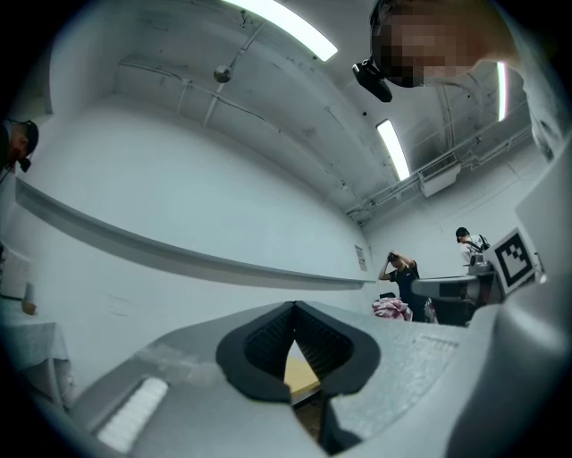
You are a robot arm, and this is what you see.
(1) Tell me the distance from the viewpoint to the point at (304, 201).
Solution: Looks like 78.9 inches.
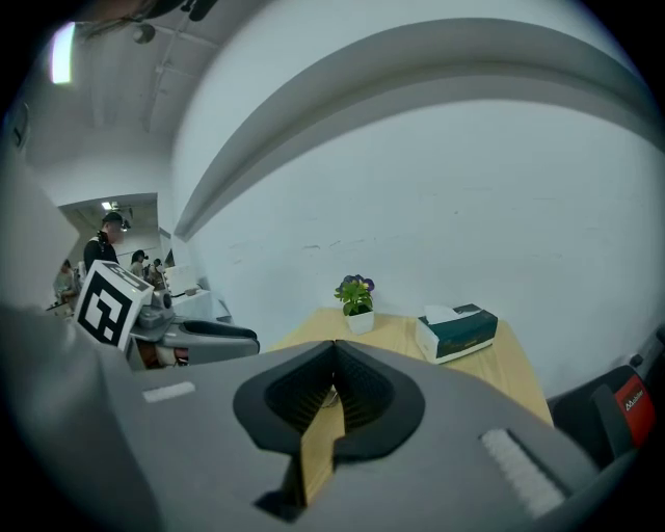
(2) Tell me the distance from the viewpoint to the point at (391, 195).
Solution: Looks like 15.1 inches.
